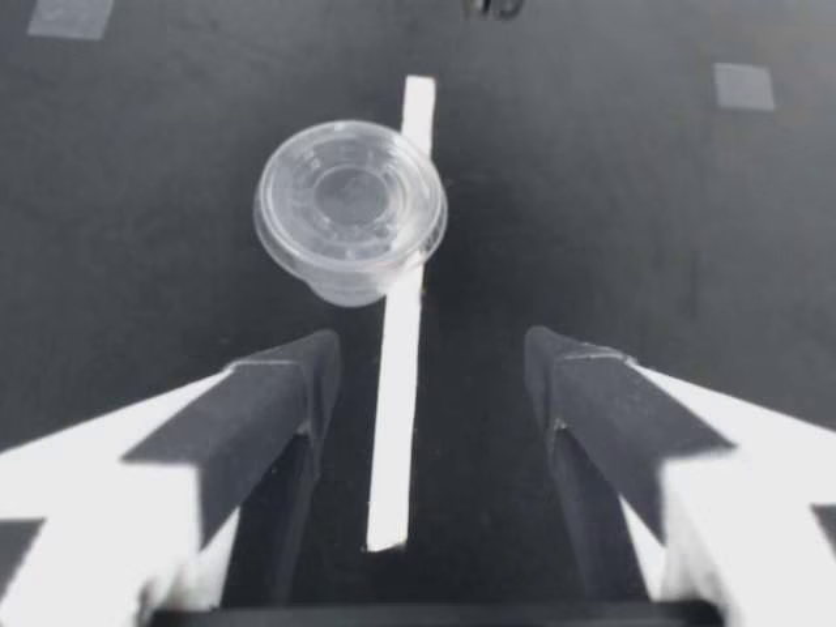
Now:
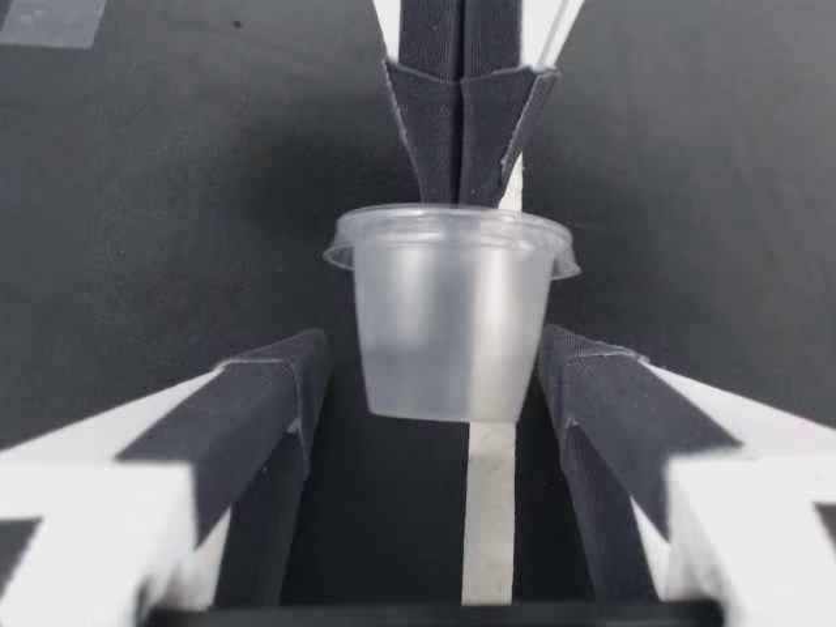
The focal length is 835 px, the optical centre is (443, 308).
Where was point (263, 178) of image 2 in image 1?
[236, 140]
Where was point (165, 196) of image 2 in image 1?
[159, 152]
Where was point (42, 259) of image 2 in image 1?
[63, 196]
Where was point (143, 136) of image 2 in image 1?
[142, 107]
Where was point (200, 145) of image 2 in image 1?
[187, 115]
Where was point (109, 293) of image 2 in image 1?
[116, 221]
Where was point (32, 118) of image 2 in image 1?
[53, 91]
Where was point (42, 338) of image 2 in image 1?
[64, 253]
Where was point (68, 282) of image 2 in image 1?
[84, 213]
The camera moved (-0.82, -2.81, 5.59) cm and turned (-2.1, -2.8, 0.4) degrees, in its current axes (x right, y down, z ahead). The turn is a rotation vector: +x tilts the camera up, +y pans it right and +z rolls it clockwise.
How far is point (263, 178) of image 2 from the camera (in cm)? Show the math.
Match in image 1: (236, 140)
Lens distortion: small
Without the rotation = (236, 140) rotated by (2.1, 2.8, -0.4) degrees = (276, 111)
Shift in y = 111 − 178 = -67 px
Pixels from centre = 111 − 308 = -197 px
Depth = (focal length × move down − pixels from centre × move ahead) / shift = (835 × (-2.81) − (-197) × 5.59) / (-67) = (-2346.35 − (-1101.23)) / (-67) = -1245.12 / (-67) = 18.6 cm
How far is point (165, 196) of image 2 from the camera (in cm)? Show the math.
Match in image 1: (159, 152)
Lens distortion: small
Without the rotation = (159, 152) rotated by (2.1, 2.8, -0.4) degrees = (201, 125)
Shift in y = 125 − 196 = -71 px
Pixels from centre = 125 − 308 = -183 px
Depth = (focal length × move down − pixels from centre × move ahead) / shift = (835 × (-2.81) − (-183) × 5.59) / (-71) = (-2346.35 − (-1022.97)) / (-71) = -1323.38 / (-71) = 18.6 cm
